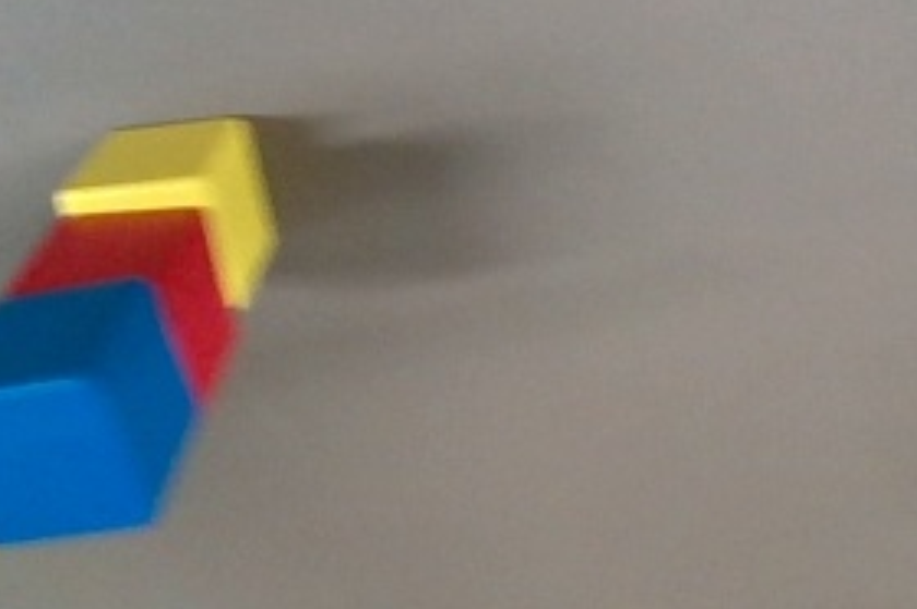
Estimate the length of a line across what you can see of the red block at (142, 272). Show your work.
True size: about 6.2 cm
Endpoints: (55, 226), (237, 324)
Size in pixels = sqrt((237 - 55)^2 + (324 - 226)^2) = 207 px
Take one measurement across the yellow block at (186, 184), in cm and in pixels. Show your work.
True size: about 6.6 cm
Endpoints: (103, 140), (276, 233)
Size in pixels = sqrt((276 - 103)^2 + (233 - 140)^2) = 196 px
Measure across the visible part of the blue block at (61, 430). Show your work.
True size: about 6.5 cm
Endpoints: (41, 296), (77, 536)
Size in pixels = sqrt((77 - 41)^2 + (536 - 296)^2) = 243 px
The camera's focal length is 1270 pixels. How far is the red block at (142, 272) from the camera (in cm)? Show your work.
Distance from the camera = focal length * true size / size in pixels = 1270 * 6.2 / 207 = 38.0 cm
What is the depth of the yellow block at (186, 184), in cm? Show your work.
Distance from the camera = focal length * true size / size in pixels = 1270 * 6.6 / 196 = 42.8 cm
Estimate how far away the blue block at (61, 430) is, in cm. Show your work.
Distance from the camera = focal length * true size / size in pixels = 1270 * 6.5 / 243 = 34.0 cm
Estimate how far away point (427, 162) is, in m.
0.443
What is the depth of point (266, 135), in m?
0.439
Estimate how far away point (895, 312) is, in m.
0.468
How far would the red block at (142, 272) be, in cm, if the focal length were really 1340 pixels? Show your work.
Distance from the camera = focal length * true size / size in pixels = 1340 * 6.2 / 207 = 40.1 cm
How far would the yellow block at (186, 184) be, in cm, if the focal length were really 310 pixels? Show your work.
Distance from the camera = focal length * true size / size in pixels = 310 * 6.6 / 196 = 10.4 cm
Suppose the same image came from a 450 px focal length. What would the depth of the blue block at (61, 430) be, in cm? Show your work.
Distance from the camera = focal length * true size / size in pixels = 450 * 6.5 / 243 = 12.0 cm
